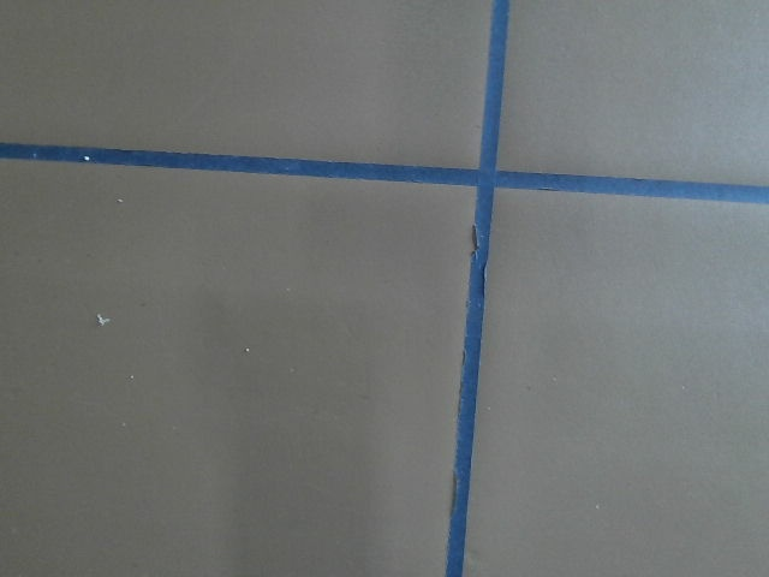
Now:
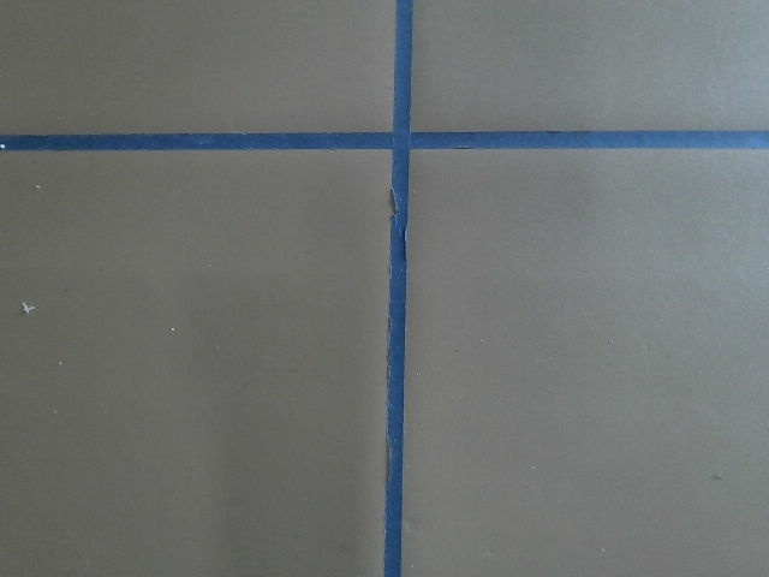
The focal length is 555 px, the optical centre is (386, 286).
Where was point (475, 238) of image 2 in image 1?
[554, 279]
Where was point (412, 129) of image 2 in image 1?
[498, 168]
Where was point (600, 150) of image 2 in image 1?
[682, 201]
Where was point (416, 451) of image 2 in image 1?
[483, 484]
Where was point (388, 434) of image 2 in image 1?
[456, 466]
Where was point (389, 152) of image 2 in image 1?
[474, 188]
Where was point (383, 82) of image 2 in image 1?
[472, 120]
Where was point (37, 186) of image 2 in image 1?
[120, 200]
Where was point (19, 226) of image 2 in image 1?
[99, 238]
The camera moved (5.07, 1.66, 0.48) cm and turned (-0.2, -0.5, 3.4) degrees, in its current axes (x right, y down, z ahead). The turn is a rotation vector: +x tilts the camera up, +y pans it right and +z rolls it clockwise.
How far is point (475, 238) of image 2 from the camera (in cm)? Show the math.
Match in image 1: (554, 279)
Lens distortion: small
Corrected for the turn = (554, 279) rotated by (0.2, 0.5, -3.4) degrees = (559, 267)
Parallax in x = 559 - 475 = 84 px
Pixels from centre = 559 - 386 = 173 px
Depth = (focal length * move right - pixels from centre * move ahead) / parallax = (555 * 5.07 - 173 * 0.48) / 84 = (2813.85 - 83.04) / 84 = 2730.81 / 84 = 32.5 cm
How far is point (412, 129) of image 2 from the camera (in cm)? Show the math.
Match in image 1: (498, 168)
Lens distortion: small
Corrected for the turn = (498, 168) rotated by (0.2, 0.5, -3.4) degrees = (496, 159)
Parallax in x = 496 - 412 = 84 px
Pixels from centre = 496 - 386 = 110 px
Depth = (focal length * move right - pixels from centre * move ahead) / parallax = (555 * 5.07 - 110 * 0.48) / 84 = (2813.85 - 52.8) / 84 = 2761.05 / 84 = 32.9 cm
